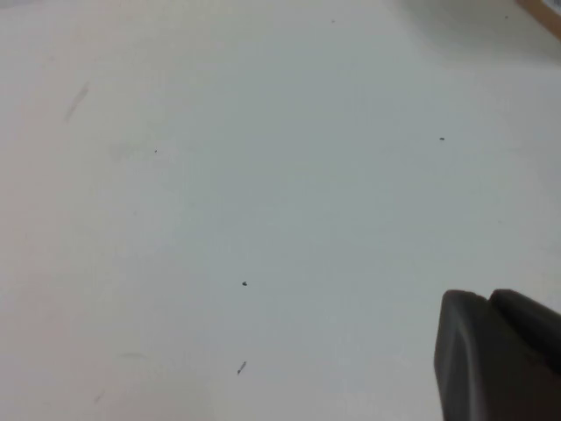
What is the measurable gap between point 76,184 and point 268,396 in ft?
0.713

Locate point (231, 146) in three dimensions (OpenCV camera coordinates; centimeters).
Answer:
(-3.2, -5.0, 37.4)

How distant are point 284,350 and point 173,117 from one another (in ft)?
0.752

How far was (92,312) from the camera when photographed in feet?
0.952

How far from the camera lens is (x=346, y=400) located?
231mm

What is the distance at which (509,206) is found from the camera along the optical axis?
0.291 m

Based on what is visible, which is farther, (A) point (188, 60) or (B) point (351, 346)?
(A) point (188, 60)

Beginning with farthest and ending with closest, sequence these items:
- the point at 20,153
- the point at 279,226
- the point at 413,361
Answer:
the point at 20,153 → the point at 279,226 → the point at 413,361

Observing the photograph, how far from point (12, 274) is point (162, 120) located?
159 millimetres

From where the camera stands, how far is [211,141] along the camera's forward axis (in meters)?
0.382

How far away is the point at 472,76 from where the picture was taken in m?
0.384

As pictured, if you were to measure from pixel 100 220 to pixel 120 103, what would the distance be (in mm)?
138

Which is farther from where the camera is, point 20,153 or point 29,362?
point 20,153

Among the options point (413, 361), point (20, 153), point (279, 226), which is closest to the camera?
point (413, 361)

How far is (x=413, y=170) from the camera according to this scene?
0.325m

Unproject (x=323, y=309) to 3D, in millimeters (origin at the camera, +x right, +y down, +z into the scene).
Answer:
(23, 46, 265)

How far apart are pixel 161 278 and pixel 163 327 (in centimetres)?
3.3

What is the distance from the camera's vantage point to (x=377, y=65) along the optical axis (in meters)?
0.417

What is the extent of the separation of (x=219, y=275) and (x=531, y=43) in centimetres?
29.8

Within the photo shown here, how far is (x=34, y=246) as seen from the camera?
1.101ft

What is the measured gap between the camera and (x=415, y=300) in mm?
260

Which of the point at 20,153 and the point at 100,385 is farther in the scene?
the point at 20,153

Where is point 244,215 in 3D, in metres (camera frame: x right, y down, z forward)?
(-0.019, -0.001, 0.323)
